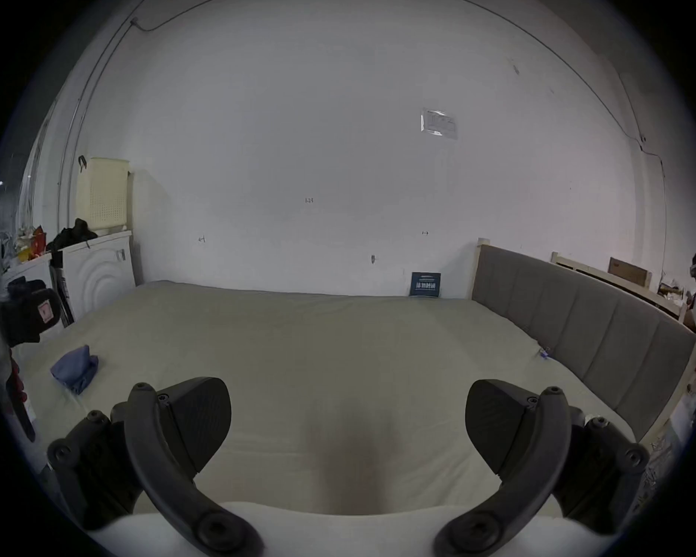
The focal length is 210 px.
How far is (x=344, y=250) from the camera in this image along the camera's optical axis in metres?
1.063

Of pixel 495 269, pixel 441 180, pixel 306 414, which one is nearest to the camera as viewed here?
pixel 306 414

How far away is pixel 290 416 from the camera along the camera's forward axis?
0.358m

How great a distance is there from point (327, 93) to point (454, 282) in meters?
1.269

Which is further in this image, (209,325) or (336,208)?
(336,208)

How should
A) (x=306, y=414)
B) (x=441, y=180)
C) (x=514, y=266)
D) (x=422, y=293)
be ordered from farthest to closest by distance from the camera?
(x=422, y=293) → (x=441, y=180) → (x=514, y=266) → (x=306, y=414)

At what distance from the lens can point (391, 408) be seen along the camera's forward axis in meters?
0.391

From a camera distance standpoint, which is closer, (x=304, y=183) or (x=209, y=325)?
(x=209, y=325)

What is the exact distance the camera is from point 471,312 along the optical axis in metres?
0.837

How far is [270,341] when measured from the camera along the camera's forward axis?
0.613 meters

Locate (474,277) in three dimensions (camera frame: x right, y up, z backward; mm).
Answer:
(708, 6, -1050)

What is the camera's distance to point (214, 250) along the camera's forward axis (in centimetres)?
103.1

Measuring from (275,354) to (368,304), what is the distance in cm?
51.3

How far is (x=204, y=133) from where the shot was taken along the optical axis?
0.825 m

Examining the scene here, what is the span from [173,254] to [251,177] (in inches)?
27.56

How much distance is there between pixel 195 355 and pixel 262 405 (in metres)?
0.284

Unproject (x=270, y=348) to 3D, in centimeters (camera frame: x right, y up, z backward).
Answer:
(-22.8, -20.6, -57.8)

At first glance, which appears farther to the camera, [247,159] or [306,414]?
[247,159]

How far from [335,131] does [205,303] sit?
1042 millimetres

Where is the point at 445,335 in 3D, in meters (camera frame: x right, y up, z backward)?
(0.342, -0.202, -0.678)

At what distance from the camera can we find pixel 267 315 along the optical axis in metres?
0.789

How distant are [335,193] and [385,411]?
0.928 meters

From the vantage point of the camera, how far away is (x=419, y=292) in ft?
3.744
